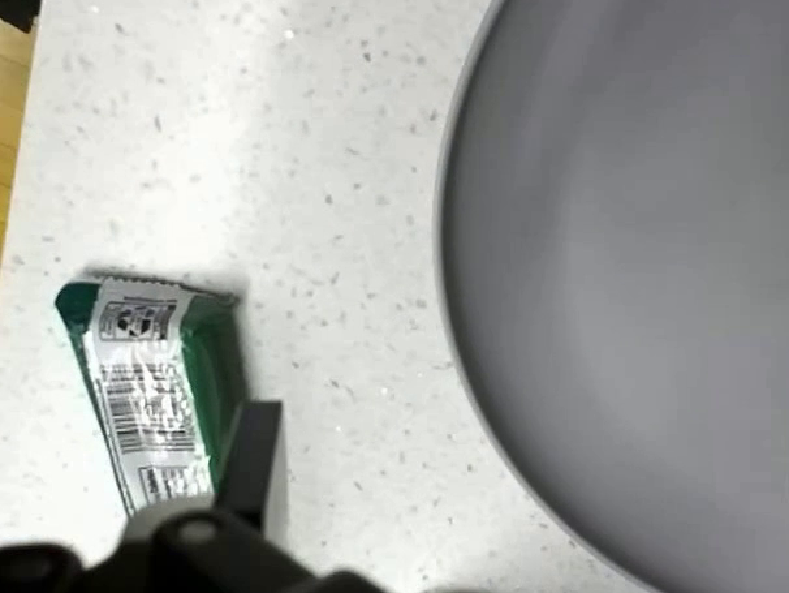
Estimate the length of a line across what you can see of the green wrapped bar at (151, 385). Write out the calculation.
Actual span ≈ 4.8 cm
Edge pixels: (94, 405), (241, 355)
Span in pixels = sqrt((241 - 94)^2 + (405 - 355)^2) = 155 px
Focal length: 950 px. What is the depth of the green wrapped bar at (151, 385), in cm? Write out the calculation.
Depth = focal length * actual span / span in pixels = 950 * 4.8 / 155 = 29.4 cm
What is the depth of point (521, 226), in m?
0.266
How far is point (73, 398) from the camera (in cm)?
33.0
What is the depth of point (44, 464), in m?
0.347
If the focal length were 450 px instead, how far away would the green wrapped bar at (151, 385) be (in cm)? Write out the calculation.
Depth = focal length * actual span / span in pixels = 450 * 4.8 / 155 = 13.9 cm
